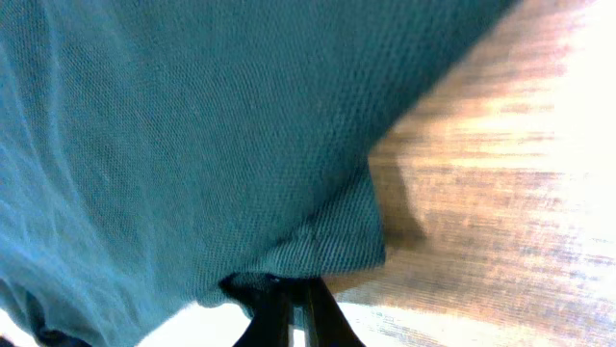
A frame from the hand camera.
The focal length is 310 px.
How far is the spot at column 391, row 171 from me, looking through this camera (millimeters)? 65mm
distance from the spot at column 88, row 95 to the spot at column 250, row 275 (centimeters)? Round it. 8cm
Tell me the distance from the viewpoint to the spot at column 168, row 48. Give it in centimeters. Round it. 8cm
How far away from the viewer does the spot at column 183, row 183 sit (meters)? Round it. 0.09m
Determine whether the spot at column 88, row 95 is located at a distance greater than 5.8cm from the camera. yes
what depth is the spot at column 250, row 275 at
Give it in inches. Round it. 4in
